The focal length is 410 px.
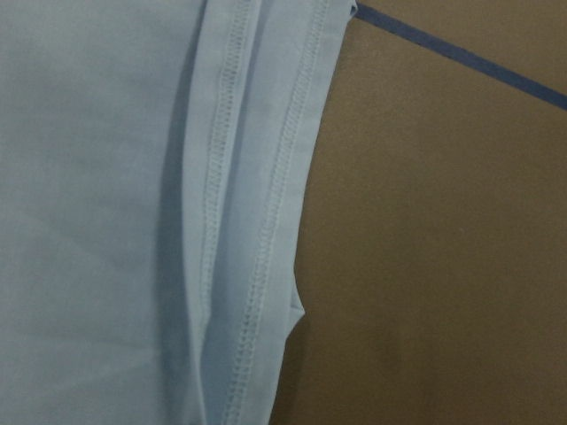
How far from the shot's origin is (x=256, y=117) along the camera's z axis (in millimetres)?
188

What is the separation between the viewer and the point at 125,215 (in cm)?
16.4

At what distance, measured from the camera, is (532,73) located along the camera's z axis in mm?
244

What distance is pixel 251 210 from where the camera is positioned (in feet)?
0.58

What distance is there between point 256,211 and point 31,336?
9.6 cm

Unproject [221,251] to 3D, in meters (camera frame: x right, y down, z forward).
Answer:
(-0.026, 0.017, 0.170)

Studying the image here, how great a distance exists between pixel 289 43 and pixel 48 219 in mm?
135

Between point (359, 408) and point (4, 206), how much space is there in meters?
0.16

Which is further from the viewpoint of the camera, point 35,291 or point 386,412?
point 386,412

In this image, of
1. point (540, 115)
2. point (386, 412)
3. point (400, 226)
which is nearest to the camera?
point (386, 412)

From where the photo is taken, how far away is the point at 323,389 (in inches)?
6.66

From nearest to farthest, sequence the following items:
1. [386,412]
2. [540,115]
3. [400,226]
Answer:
[386,412] → [400,226] → [540,115]

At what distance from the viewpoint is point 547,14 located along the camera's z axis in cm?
26.1

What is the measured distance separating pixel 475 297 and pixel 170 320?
141 mm

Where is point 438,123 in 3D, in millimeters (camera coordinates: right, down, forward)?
(82, -47, 217)

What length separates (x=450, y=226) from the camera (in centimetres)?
20.4

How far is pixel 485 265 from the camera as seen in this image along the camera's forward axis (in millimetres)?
203

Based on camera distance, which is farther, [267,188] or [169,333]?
[267,188]

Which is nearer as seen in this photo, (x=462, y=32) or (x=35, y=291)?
(x=35, y=291)

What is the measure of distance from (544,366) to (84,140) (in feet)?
0.77

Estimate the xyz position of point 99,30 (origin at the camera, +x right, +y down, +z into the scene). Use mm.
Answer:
(-82, -80, 181)

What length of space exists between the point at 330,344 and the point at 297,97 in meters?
0.11

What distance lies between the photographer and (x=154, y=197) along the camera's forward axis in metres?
0.17
